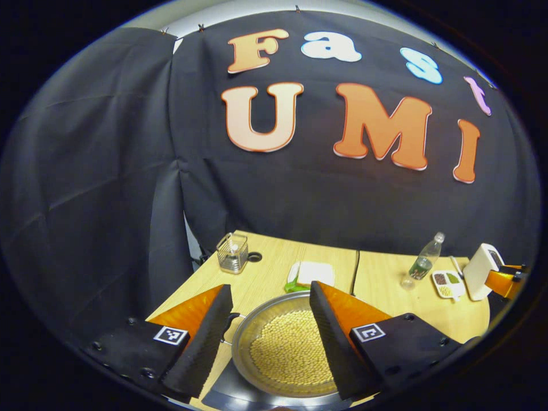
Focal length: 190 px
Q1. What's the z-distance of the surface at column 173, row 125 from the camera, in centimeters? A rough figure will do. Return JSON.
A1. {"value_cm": 58}

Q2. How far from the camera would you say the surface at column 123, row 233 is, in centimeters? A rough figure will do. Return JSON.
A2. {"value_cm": 48}

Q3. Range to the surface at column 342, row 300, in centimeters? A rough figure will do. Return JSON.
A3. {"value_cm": 10}

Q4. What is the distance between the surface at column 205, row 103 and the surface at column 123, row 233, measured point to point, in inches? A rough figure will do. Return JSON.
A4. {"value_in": 25}

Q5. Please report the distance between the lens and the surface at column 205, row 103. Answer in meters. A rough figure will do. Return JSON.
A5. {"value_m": 0.54}

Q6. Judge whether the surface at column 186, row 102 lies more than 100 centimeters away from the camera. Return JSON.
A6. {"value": false}

